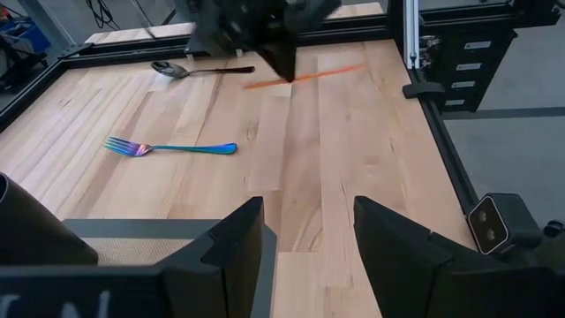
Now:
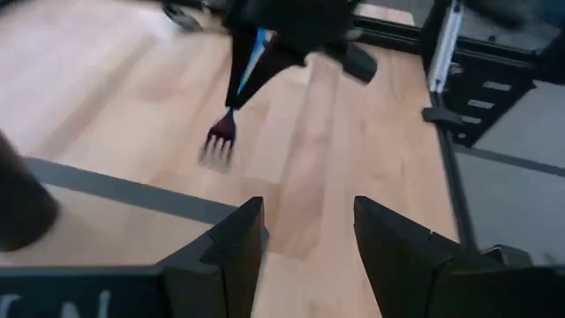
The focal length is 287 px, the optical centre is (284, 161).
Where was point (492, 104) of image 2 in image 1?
[479, 64]
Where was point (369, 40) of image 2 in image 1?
[341, 39]
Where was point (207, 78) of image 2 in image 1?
[201, 114]
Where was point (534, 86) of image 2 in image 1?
[516, 34]
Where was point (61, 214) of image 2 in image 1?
[99, 259]
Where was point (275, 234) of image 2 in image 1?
[282, 236]
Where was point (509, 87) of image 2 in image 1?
[490, 42]
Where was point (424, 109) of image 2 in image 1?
[403, 88]
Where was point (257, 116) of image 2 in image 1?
[249, 135]
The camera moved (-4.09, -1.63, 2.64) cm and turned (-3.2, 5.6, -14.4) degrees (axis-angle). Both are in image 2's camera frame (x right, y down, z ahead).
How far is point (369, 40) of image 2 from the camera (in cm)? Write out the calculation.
In image 1: (341, 39)
Lens distortion: small
With the camera's turn undone = (341, 39) rotated by (3.2, -5.6, 14.4) degrees = (344, 37)
Shift in x = 344 - 369 = -25 px
Pixels from centre = 344 - 284 = 60 px
Depth = (focal length * move right - pixels from centre * move ahead) / shift = (287 * (-4.09) - 60 * 2.64) / (-25) = (-1173.83 - 158.4) / (-25) = -1332.23 / (-25) = 53.3 cm
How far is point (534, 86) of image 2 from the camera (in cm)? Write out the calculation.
In image 1: (516, 34)
Lens distortion: small
With the camera's turn undone = (516, 34) rotated by (3.2, -5.6, 14.4) degrees = (501, 80)
Shift in x = 501 - 534 = -33 px
Pixels from centre = 501 - 284 = 217 px
Depth = (focal length * move right - pixels from centre * move ahead) / shift = (287 * (-4.09) - 217 * 2.64) / (-33) = (-1173.83 - 572.88) / (-33) = -1746.71 / (-33) = 52.9 cm
